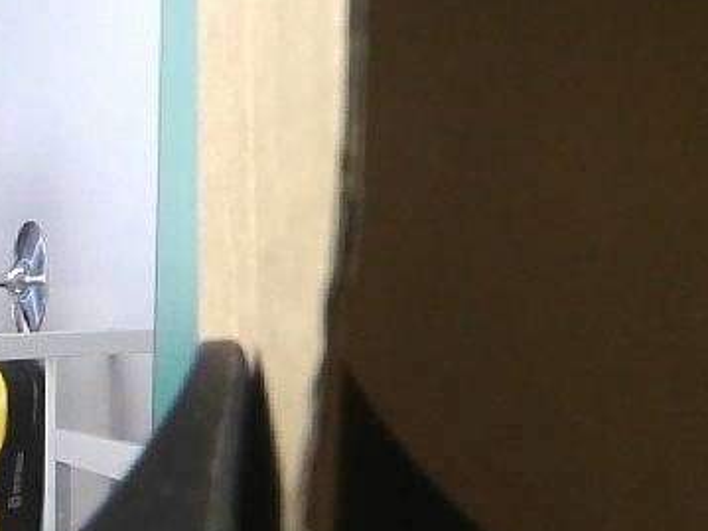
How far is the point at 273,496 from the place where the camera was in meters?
0.091

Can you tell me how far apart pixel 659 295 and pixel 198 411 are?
9.7 centimetres

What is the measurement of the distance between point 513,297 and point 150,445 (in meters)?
0.084

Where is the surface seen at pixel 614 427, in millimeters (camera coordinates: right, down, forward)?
(41, 26, 167)

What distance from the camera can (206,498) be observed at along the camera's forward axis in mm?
82

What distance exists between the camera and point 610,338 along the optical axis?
167 mm

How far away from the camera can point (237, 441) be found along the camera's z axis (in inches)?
3.67

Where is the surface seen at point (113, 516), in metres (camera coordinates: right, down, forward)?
(-0.020, 0.020, 0.080)

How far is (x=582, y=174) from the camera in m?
0.166

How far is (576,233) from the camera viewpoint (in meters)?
0.165

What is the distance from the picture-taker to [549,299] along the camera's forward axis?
16.4 centimetres

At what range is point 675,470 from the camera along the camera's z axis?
170 mm

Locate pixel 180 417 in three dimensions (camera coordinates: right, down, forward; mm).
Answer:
(-17, 15, 97)

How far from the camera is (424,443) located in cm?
15.8
